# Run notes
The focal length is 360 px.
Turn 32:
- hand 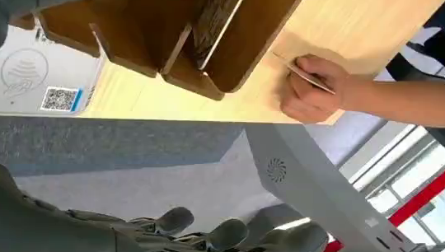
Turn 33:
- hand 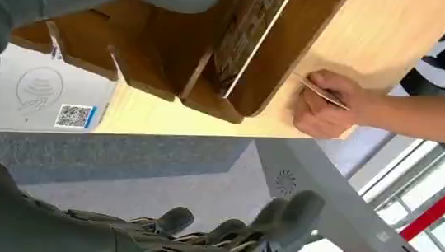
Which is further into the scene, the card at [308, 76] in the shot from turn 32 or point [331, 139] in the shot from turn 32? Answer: Of the card at [308, 76] in the shot from turn 32 and point [331, 139] in the shot from turn 32, the more distant from the viewpoint is point [331, 139] in the shot from turn 32.
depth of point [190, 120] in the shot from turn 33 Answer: As far as I can tell, point [190, 120] in the shot from turn 33 is 14.6 inches from the camera.
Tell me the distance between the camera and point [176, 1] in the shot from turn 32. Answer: Relative to the camera, point [176, 1] in the shot from turn 32 sits at a depth of 6.1 inches.
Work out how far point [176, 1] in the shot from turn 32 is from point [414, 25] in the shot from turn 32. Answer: Point [176, 1] in the shot from turn 32 and point [414, 25] in the shot from turn 32 are 18.4 inches apart.
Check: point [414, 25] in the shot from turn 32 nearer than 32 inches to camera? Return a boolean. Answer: true
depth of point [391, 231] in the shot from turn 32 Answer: In camera coordinates, point [391, 231] in the shot from turn 32 has a depth of 43.4 inches.
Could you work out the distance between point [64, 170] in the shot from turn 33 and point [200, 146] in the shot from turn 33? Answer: The distance separating point [64, 170] in the shot from turn 33 and point [200, 146] in the shot from turn 33 is roughly 25.0 inches.
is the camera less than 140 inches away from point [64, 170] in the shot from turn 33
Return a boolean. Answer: true
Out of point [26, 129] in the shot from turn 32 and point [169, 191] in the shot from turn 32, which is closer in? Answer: Of point [169, 191] in the shot from turn 32 and point [26, 129] in the shot from turn 32, the one nearer the lens is point [26, 129] in the shot from turn 32.
